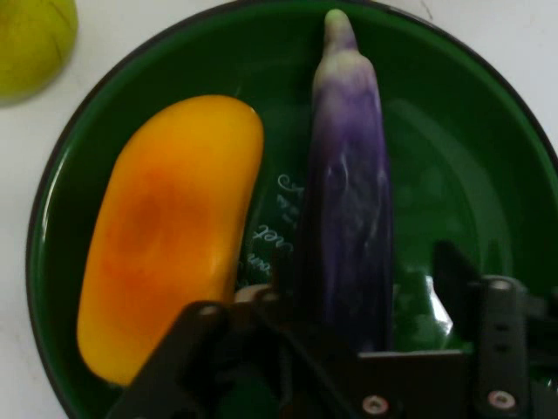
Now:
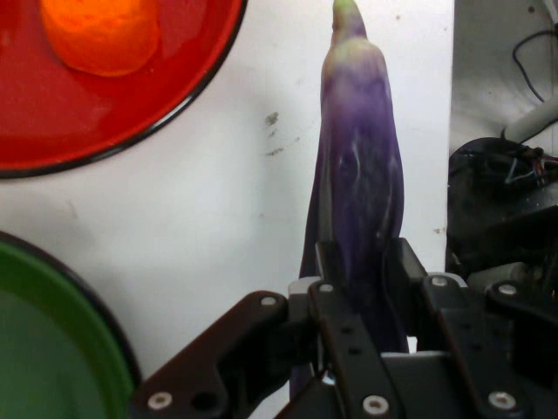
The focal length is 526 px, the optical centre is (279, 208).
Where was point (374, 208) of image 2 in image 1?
moved
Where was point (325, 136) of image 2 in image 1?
moved
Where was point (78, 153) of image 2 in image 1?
out of view
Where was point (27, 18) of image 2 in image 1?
out of view
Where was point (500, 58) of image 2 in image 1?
out of view
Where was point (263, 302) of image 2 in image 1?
on the gripper
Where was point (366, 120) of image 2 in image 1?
moved
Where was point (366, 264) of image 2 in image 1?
moved
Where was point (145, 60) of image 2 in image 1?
out of view
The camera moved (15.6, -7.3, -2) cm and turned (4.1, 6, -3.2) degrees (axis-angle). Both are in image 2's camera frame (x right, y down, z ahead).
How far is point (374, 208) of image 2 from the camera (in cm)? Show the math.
In image 1: it moved, so can't triangulate
Depth ~ 18.7 cm
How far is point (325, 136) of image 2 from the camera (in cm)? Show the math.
In image 1: it moved, so can't triangulate
Depth ~ 19.6 cm
